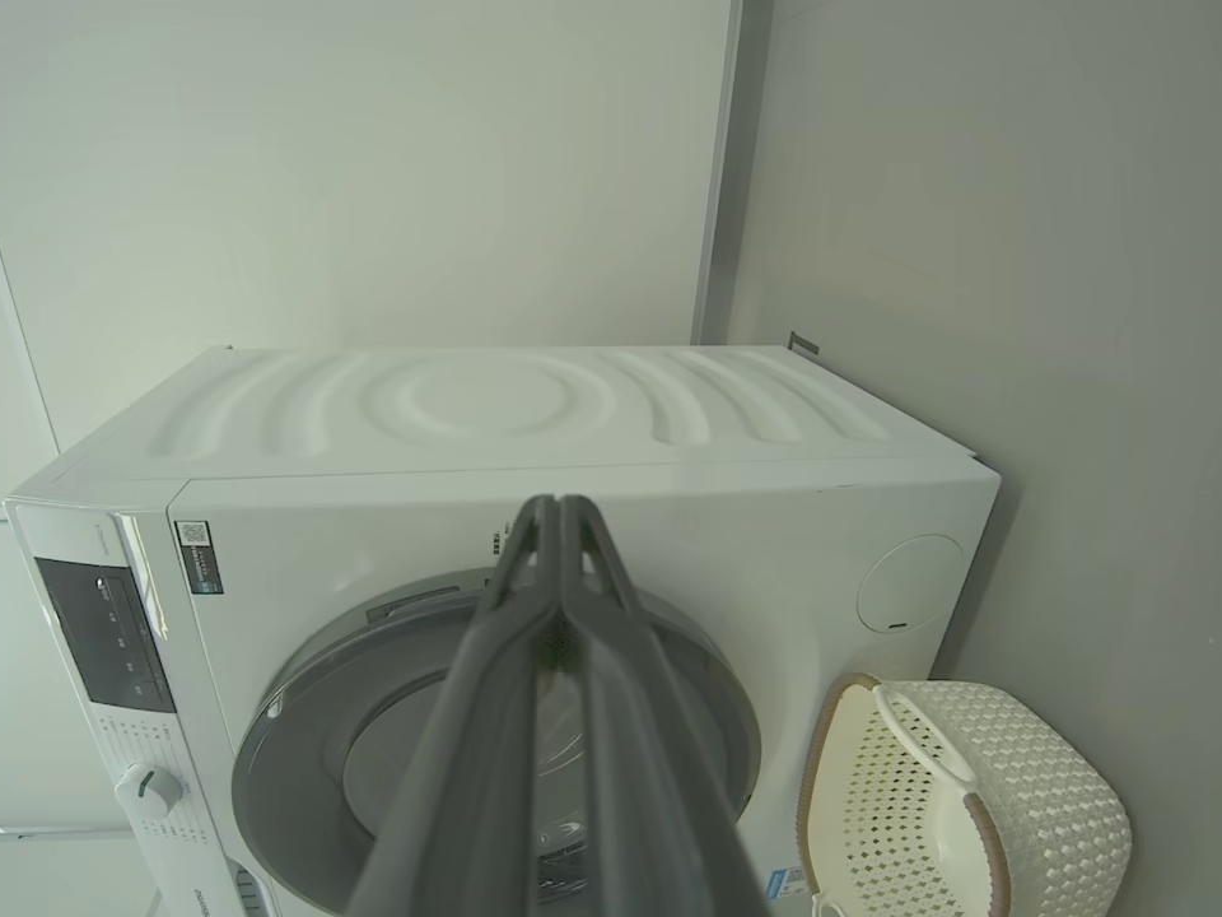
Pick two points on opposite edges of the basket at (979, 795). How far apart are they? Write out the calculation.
Physical size: about 26.1 cm
Edge pixels: (802, 795), (1115, 795)
Size in the image = 1115 - 802 = 313 px
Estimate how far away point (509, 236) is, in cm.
100.9
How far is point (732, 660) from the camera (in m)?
0.570
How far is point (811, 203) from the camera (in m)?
0.873
